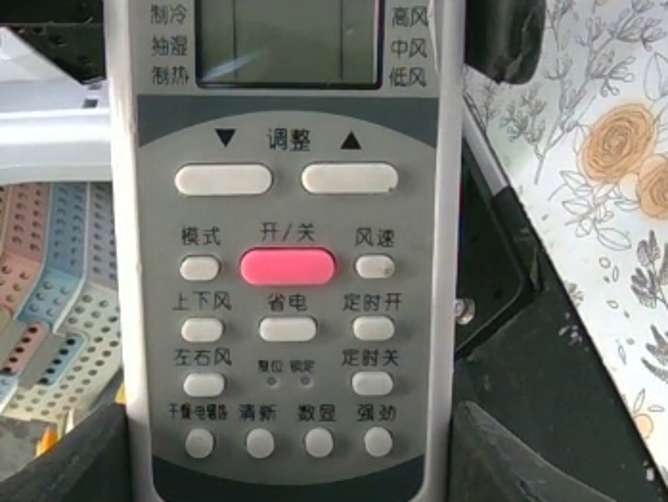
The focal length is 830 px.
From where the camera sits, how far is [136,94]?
0.403 feet

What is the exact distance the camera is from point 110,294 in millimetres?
703

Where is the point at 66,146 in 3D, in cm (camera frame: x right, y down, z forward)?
(-14.2, -5.5, 43.6)

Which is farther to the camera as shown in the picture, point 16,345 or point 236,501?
point 16,345

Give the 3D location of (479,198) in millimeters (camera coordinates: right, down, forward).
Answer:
(76, -27, 444)

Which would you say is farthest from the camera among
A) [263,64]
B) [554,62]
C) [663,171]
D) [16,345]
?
[16,345]

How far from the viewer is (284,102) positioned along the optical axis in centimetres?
12.4

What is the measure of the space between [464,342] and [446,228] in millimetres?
292

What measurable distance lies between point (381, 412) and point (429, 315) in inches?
0.68

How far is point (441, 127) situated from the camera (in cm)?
12.6

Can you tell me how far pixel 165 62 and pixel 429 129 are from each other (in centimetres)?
4.0

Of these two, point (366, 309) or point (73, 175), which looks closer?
point (366, 309)

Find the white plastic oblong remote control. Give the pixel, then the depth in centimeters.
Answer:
(289, 136), 12.4 centimeters

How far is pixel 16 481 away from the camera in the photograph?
0.099 meters

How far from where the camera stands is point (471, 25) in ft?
0.418

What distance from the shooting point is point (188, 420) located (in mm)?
130

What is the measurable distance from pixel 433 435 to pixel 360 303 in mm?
25

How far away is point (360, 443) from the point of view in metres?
0.132
